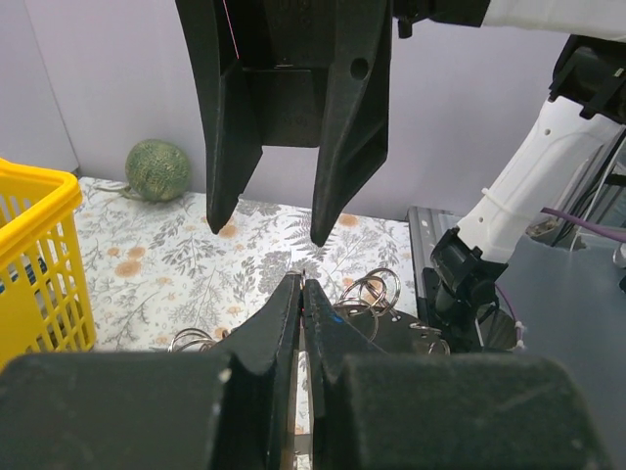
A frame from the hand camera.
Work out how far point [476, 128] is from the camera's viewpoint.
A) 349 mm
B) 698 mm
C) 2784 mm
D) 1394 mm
B)

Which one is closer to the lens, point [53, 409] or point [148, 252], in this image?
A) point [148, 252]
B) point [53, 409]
B)

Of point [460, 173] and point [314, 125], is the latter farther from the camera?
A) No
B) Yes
A)

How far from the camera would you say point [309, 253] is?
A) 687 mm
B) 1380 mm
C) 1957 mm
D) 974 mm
A)

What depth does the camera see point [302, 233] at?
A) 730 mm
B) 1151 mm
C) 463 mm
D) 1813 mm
A)

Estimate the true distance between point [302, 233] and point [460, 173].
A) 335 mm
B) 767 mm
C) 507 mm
A)

